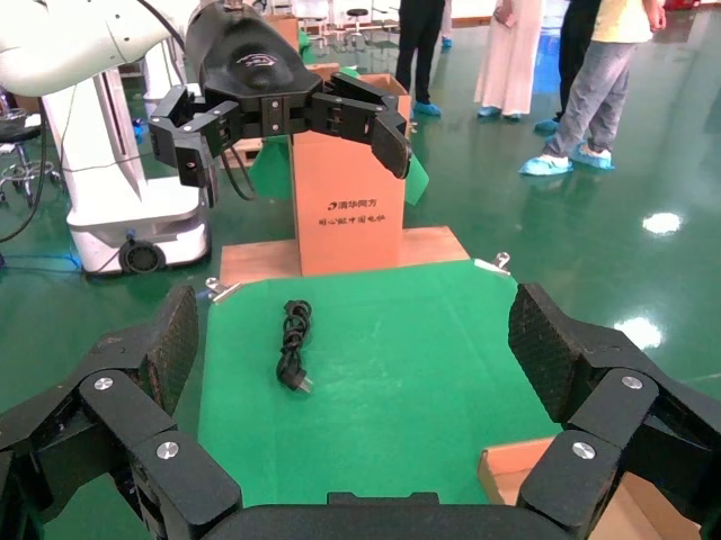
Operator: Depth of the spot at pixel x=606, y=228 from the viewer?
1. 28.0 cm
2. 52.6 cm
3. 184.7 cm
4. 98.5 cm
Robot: 3. 184.7 cm
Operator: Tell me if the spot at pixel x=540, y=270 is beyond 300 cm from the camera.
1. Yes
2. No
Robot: 2. No
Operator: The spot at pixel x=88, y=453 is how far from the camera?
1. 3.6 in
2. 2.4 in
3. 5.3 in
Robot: 1. 3.6 in
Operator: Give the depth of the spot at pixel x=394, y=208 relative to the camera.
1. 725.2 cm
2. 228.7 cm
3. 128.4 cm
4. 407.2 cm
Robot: 3. 128.4 cm
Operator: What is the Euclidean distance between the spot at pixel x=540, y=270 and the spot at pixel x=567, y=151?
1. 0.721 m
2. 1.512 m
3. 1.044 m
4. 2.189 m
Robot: 3. 1.044 m
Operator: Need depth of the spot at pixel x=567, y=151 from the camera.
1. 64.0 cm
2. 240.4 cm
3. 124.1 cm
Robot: 2. 240.4 cm
